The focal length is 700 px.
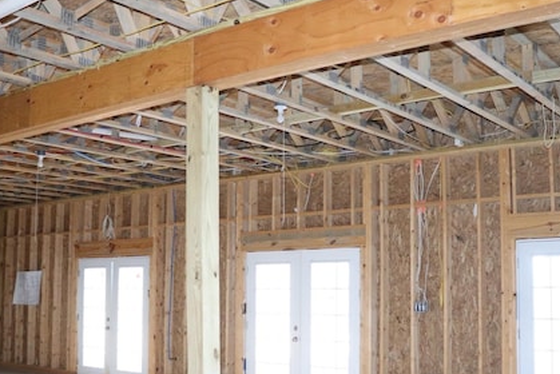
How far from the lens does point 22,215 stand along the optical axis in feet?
46.0

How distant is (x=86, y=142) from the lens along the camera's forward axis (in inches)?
336

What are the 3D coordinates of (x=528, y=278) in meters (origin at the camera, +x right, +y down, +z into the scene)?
(2.76, 1.01, 7.64)

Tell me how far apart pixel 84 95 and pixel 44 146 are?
11.3ft

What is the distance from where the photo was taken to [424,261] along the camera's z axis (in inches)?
331

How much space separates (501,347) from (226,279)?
13.6 ft

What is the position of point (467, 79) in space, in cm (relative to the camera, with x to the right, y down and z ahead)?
(163, -94, 611)

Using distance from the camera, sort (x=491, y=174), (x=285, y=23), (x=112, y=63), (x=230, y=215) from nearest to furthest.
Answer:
(x=285, y=23) < (x=112, y=63) < (x=491, y=174) < (x=230, y=215)

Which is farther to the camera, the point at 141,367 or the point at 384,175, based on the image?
the point at 141,367

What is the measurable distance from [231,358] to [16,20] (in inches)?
255

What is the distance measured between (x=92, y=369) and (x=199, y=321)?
8.49 m

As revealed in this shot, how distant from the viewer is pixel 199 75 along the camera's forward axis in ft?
14.9

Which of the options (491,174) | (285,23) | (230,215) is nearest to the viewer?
(285,23)

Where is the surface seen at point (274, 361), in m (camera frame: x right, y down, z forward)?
(-0.07, 2.40, 9.53)

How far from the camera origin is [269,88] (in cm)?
632

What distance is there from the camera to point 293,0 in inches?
164

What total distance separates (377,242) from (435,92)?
2.94 m

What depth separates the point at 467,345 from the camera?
26.1ft

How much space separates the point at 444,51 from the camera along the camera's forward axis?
601 cm

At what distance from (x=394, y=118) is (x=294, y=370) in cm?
364

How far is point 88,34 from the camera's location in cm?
479

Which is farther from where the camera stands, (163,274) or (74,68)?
(163,274)

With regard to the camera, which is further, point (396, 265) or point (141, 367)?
point (141, 367)
